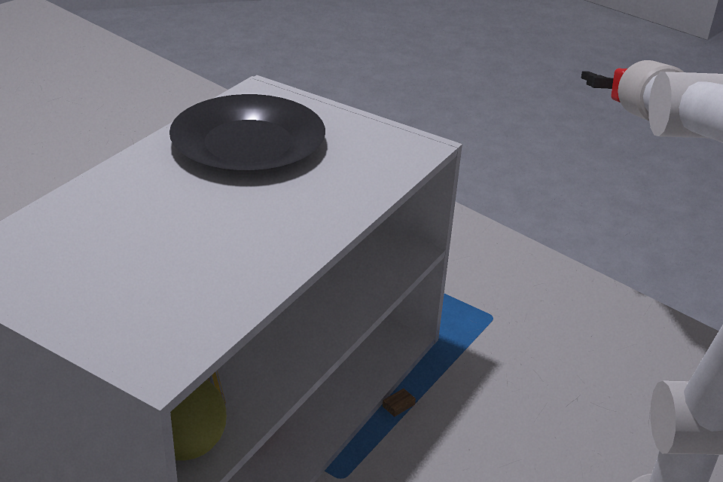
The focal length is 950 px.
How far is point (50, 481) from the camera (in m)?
0.860
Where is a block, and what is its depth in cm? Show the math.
Location: (398, 402)
Edges: (386, 409), (411, 395)
Apparent size = sqrt((411 - 386)^2 + (409 - 395)^2) = 29 px
True size: about 3.5 cm
Distance from the camera = focal length * true size / apparent size = 950 * 3.5 / 29 = 114.7 cm
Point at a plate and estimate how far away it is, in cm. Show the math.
Location: (247, 132)
Edges: (169, 132), (324, 132)
Apparent size = 324 - 169 = 155 px
True size: about 16.3 cm
Distance from the camera = focal length * true size / apparent size = 950 * 16.3 / 155 = 99.9 cm
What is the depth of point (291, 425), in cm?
105.8
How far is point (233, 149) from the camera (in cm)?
99.6
